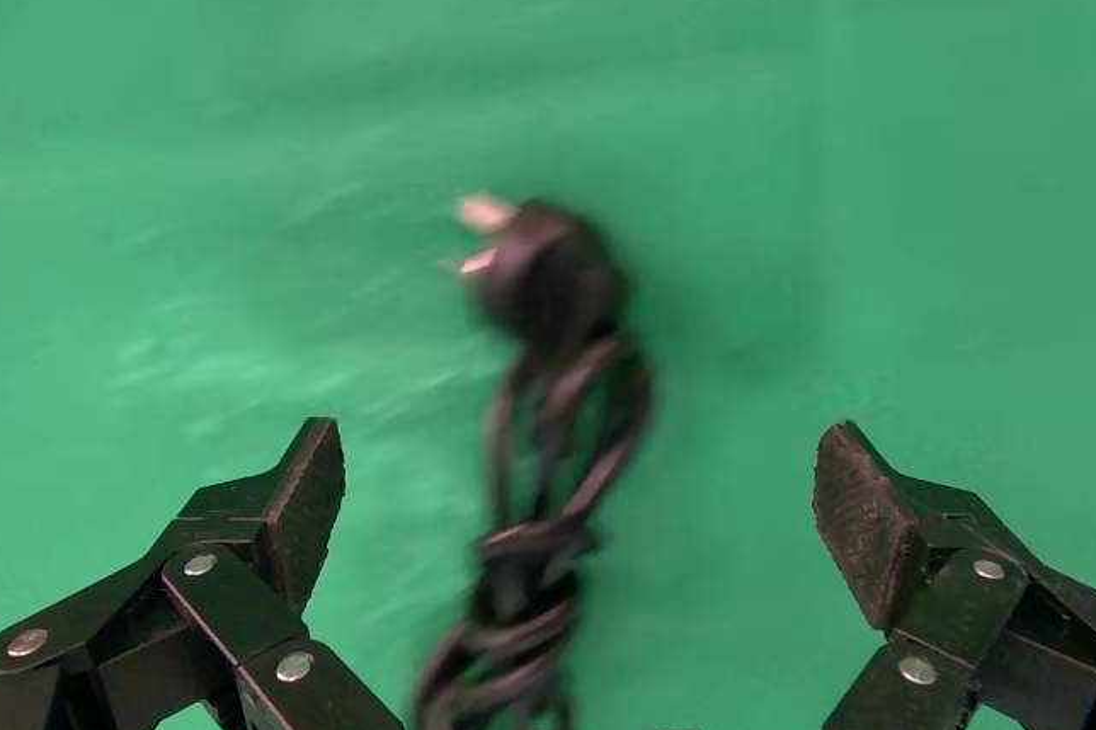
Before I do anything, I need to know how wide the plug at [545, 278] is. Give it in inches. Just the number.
1.6
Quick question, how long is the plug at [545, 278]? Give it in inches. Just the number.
2.3
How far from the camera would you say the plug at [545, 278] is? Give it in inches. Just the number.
8.9
